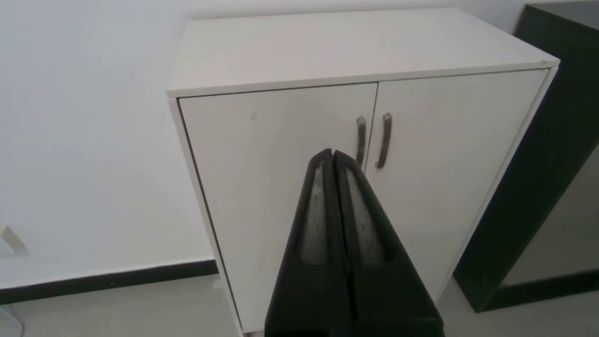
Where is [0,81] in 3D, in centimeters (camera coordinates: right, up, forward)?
(-45.3, 13.2, 52.3)

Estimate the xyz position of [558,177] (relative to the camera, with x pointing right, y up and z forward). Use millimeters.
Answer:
(423, -14, 543)

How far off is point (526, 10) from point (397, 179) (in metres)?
0.408

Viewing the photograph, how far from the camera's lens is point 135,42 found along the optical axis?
517 millimetres

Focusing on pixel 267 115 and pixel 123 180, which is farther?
pixel 123 180

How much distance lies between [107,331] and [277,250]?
1.897 ft

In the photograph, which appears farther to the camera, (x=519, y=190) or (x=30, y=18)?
(x=519, y=190)

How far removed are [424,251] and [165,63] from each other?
1.740ft

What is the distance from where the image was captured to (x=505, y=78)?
1.227 feet

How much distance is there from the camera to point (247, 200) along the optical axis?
414 mm

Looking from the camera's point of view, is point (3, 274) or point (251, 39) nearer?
point (251, 39)

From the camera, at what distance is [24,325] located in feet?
2.651

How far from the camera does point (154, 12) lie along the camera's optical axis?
49.7cm

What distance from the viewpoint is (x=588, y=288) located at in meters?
0.851

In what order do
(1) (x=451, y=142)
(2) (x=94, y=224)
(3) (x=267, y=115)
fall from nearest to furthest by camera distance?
(3) (x=267, y=115) < (1) (x=451, y=142) < (2) (x=94, y=224)

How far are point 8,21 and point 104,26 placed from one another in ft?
0.394

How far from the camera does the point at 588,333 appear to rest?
2.569ft

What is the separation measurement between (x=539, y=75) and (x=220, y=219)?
16.15 inches

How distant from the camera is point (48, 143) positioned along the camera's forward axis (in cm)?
59.6

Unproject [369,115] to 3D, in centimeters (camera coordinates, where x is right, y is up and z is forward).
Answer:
(7.7, 5.7, 37.1)

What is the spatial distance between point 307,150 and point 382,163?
0.099m

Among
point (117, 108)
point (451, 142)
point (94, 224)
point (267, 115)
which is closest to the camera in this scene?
point (267, 115)

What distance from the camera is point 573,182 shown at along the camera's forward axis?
20.79 inches
